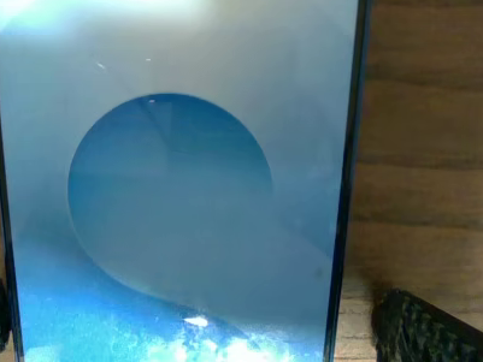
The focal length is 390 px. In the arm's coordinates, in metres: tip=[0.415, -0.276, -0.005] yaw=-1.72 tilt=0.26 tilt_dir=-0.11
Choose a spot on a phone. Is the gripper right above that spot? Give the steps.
Phone: pixel (174, 64)
Spot straight below the gripper: (187, 313)
Offset right in the picture ≈ -0.004 m
Offset up in the picture ≈ 0.058 m
Picture right, in the arm's axes = (cos(yaw), sin(yaw)) = (cos(-1.72), sin(-1.72)) = (-0.149, -0.989)
Picture up, in the arm's axes = (-sin(yaw), cos(yaw)) = (0.989, -0.149)
Move = offset right × picture right + offset up × picture up = -0.004 × (-0.149, -0.989) + 0.058 × (0.989, -0.149) = (0.058, -0.005) m
Target = tip + move = (0.415, -0.276) + (0.058, -0.005) = (0.473, -0.281) m
Distance to move = √(0.058² + (-0.005)²) = 0.058 m
Lined up (within 0.02 m)? 0.058 ≥ 0.02, so no
